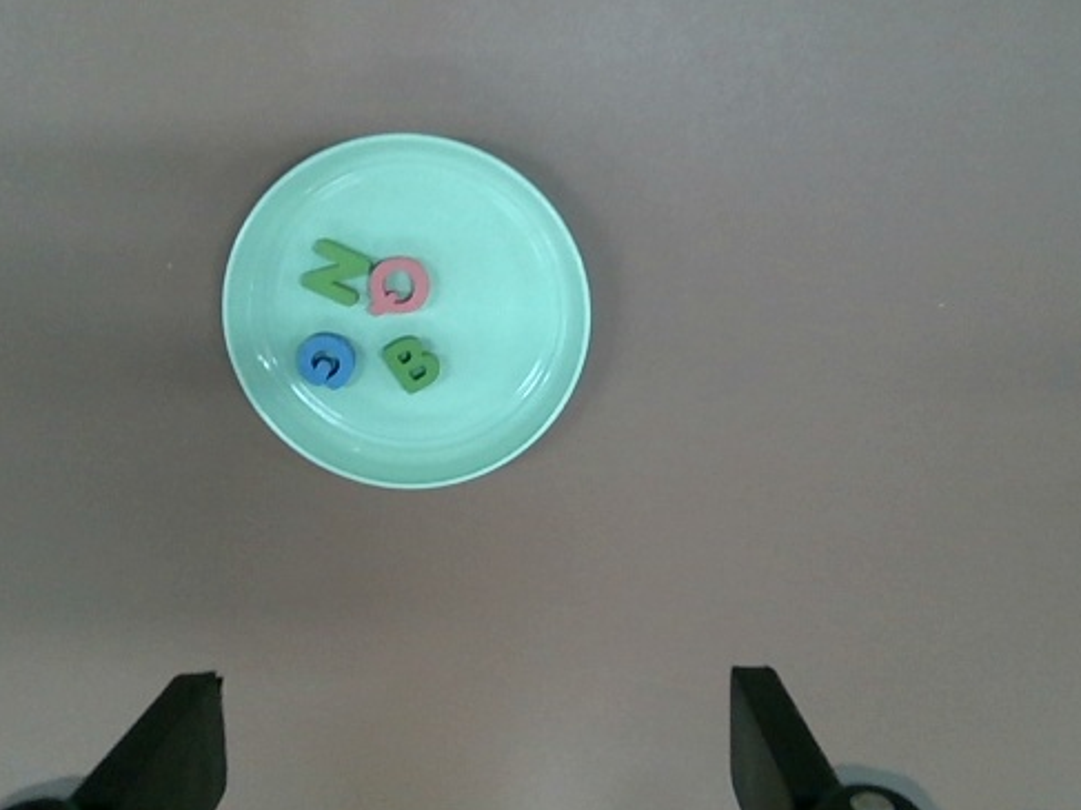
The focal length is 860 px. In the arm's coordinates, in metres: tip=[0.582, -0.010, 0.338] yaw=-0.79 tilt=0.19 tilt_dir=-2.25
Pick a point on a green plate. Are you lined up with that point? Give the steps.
Green plate: pixel (462, 378)
Spot straight below the gripper: (495, 303)
Gap right in the picture ≈ -0.020 m
Gap up in the picture ≈ -0.044 m
Picture right, in the arm's axes = (cos(yaw), sin(yaw)) = (cos(-0.79), sin(-0.79)) = (0.704, -0.710)
Picture up, in the arm's axes = (-sin(yaw), cos(yaw)) = (0.710, 0.704)
Move = gap right × picture right + gap up × picture up = -0.020 × (0.704, -0.710) + (-0.044) × (0.710, 0.704) = (-0.045, -0.017) m
Target = tip + move = (0.582, -0.010) + (-0.045, -0.017) = (0.537, -0.027) m
Length of the move = √((-0.045)² + (-0.017)²) = 0.048 m
Lined up (within 0.02 m)? 0.048 ≥ 0.02, so no
